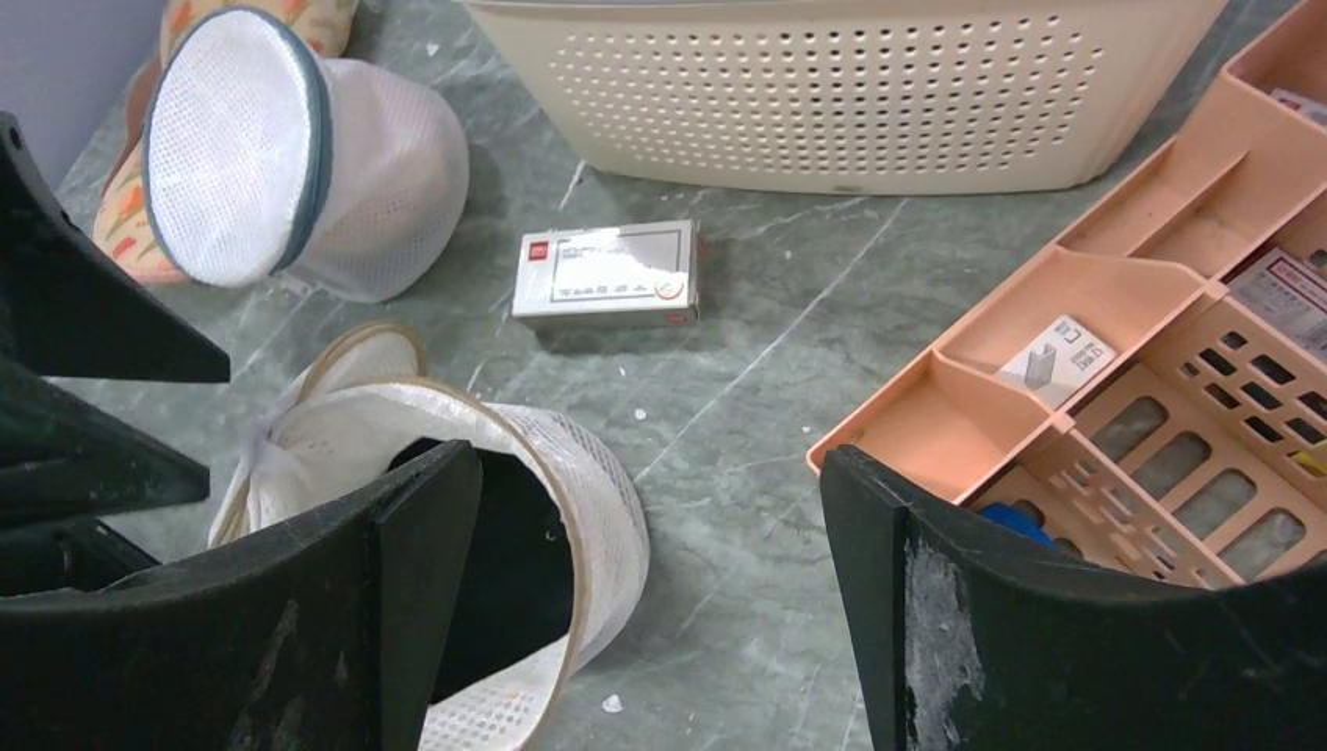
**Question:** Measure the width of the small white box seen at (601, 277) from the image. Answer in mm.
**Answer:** About 58 millimeters

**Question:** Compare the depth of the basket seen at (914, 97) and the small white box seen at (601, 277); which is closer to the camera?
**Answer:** The basket

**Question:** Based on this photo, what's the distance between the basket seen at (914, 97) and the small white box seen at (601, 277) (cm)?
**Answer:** About 19.2 centimeters

